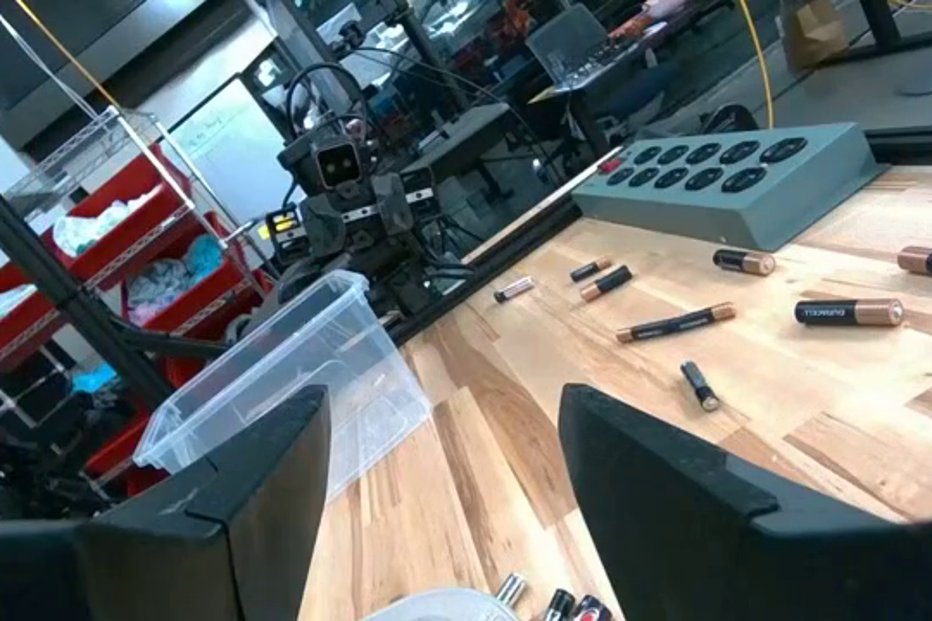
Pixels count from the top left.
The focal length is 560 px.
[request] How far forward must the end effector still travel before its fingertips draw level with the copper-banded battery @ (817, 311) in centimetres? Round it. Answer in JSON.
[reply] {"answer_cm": 22}
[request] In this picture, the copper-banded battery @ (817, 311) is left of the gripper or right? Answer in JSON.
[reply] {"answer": "right"}
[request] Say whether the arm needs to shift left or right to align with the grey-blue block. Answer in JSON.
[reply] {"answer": "right"}
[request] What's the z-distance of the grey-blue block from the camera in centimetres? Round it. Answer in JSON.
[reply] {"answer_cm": 45}
